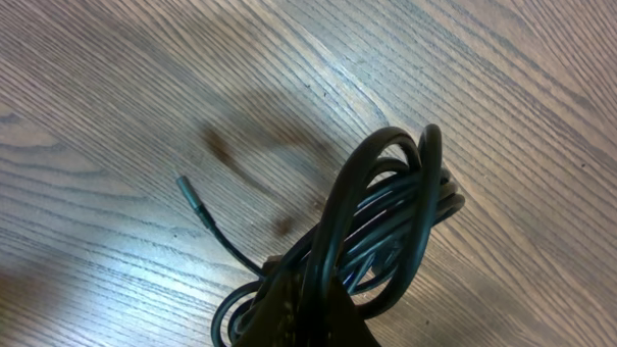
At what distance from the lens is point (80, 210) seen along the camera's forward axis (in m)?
0.237

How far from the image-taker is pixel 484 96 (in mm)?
262

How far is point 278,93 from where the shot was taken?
0.238 meters

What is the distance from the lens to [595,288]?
33.1 centimetres

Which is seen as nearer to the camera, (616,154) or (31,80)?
(31,80)

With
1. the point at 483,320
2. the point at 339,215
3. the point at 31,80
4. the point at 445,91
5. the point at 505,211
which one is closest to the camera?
the point at 339,215

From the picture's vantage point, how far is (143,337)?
0.879 feet

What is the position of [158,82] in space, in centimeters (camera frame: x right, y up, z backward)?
(-10.1, 6.2, -22.5)

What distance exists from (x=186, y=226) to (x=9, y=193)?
117mm

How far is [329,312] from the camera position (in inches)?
2.74

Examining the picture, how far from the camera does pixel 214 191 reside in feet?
0.814

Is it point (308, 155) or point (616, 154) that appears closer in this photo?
point (308, 155)

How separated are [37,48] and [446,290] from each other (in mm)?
364

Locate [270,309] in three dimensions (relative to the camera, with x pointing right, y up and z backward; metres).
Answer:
(-0.008, -0.029, -0.070)

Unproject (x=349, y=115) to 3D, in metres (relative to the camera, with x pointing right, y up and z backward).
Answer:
(0.031, 0.043, -0.250)

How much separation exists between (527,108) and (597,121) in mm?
73

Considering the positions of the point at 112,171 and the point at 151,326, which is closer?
the point at 112,171

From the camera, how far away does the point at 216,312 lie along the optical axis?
25.4cm

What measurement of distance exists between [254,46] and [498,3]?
18.7cm

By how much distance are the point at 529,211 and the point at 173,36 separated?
326 millimetres

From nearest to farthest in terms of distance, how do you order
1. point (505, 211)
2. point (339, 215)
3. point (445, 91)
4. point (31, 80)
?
1. point (339, 215)
2. point (31, 80)
3. point (445, 91)
4. point (505, 211)

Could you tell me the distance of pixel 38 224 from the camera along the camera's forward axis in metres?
0.235

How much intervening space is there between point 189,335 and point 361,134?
21.6 cm
